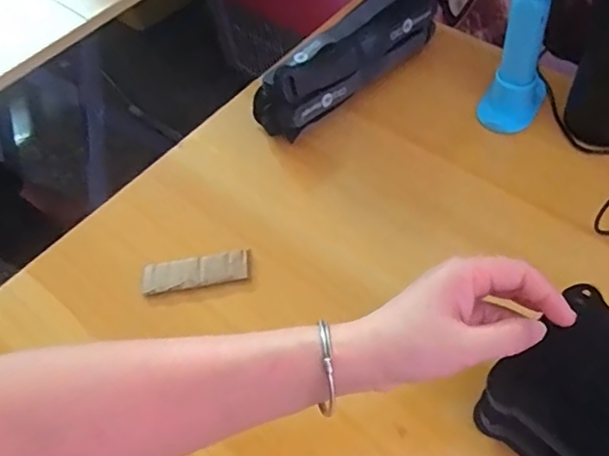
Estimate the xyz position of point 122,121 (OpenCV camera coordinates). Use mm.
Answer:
(-384, -224, 1236)

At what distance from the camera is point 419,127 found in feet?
1.745

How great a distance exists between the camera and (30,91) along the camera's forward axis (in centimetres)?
140.9

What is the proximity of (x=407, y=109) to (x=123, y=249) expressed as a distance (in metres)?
0.310

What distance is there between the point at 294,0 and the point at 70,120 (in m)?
0.701

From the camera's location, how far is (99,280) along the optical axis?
0.531 metres

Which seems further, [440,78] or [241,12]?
[241,12]

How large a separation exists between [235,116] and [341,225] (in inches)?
6.80

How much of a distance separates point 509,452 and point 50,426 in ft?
0.914

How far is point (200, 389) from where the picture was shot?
280mm

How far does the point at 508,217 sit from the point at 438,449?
8.39 inches

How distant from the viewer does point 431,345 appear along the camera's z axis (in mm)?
278

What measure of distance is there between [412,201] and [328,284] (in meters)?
0.106

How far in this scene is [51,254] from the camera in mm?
512

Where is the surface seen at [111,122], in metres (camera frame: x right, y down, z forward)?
(-0.404, -0.220, 1.227)

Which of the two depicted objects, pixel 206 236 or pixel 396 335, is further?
pixel 206 236

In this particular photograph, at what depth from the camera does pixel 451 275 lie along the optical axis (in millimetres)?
288

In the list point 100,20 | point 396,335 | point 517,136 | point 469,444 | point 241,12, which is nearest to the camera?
point 396,335

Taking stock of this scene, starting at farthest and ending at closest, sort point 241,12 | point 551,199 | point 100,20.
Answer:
point 241,12 → point 100,20 → point 551,199

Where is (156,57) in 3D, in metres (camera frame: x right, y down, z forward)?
(-0.289, -0.337, 1.155)

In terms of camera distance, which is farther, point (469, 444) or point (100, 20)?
point (100, 20)

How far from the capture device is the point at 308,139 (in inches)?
21.94

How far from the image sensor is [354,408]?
0.371 metres
